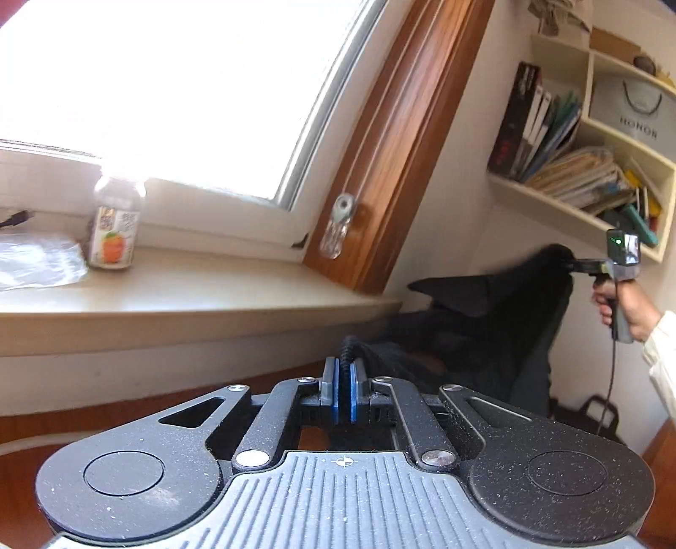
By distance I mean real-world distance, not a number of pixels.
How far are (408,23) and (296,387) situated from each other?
1.933 feet

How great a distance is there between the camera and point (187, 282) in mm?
250

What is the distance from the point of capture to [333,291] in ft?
1.35

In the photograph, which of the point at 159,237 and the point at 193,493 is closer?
the point at 193,493

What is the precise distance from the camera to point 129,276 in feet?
0.69

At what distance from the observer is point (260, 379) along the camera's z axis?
363 mm

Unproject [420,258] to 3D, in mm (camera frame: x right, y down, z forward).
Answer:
(150, -61, 626)

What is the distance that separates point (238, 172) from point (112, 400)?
30.1cm

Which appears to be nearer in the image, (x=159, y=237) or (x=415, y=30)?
(x=159, y=237)

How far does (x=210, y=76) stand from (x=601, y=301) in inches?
26.07

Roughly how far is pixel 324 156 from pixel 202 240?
0.694 feet

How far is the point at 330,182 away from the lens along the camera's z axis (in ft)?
1.51

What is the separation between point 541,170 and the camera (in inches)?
27.27

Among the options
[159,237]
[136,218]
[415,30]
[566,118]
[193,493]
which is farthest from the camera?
[566,118]

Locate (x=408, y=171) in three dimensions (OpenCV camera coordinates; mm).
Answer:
(89, -164, 418)

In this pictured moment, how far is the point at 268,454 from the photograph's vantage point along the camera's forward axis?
0.06m

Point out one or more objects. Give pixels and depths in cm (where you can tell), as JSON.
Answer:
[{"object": "black garment", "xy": [486, 321]}, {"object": "pale windowsill", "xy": [190, 292], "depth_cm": 23.6}, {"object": "wooden desk", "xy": [110, 422]}, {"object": "wall shelf", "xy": [562, 207], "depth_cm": 65.8}, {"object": "clear plastic sheet", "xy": [38, 260]}, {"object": "small bottle", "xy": [113, 224], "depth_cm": 18.7}]

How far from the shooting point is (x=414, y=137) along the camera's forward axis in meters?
0.41
